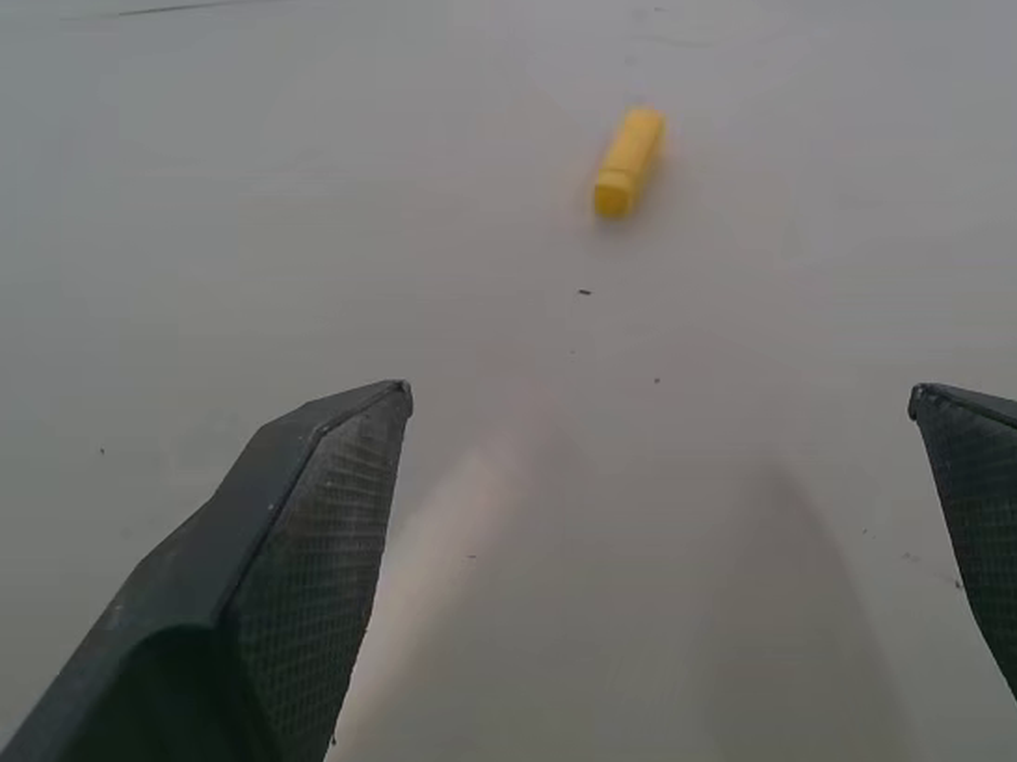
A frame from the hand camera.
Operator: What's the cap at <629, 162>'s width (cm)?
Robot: 1.0 centimeters, roughly.
